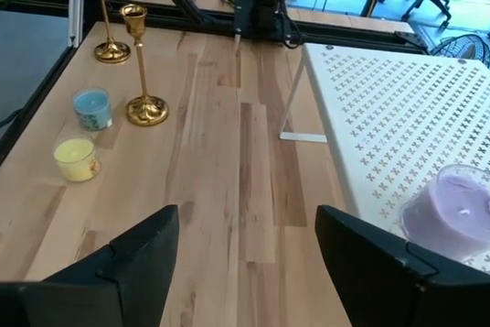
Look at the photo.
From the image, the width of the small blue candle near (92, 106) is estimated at 2 inches.
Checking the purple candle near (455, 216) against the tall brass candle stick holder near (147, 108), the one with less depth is the purple candle.
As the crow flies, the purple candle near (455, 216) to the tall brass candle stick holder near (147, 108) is 16 inches.
